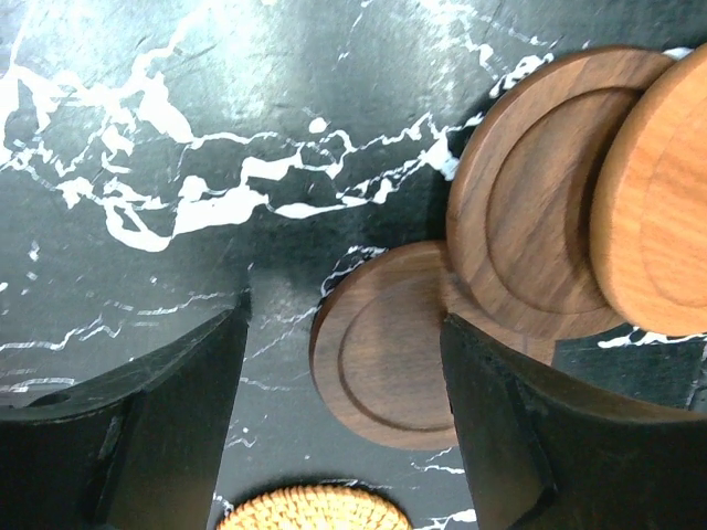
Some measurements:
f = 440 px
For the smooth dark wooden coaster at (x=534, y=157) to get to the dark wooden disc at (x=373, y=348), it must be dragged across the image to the left.
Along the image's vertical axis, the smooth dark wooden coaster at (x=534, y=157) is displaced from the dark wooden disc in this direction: up.
